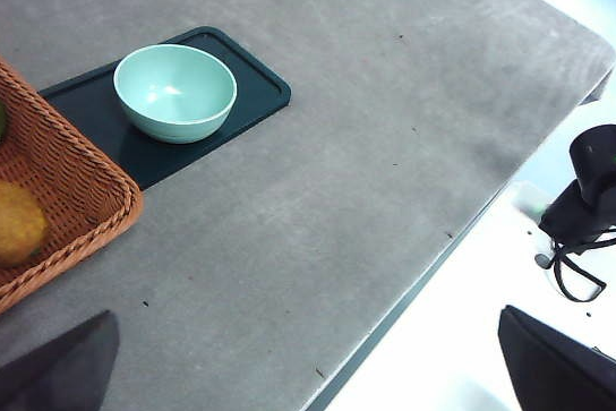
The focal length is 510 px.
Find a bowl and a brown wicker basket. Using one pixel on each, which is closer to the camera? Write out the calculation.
Bowl: at (174, 90), depth ≈ 58.7 cm
Brown wicker basket: at (90, 200), depth ≈ 45.5 cm
Comparison: 45.5 < 58.7
Closer to the camera: brown wicker basket
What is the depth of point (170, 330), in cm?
42.7
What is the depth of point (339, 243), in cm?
51.9
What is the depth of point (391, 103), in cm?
68.0
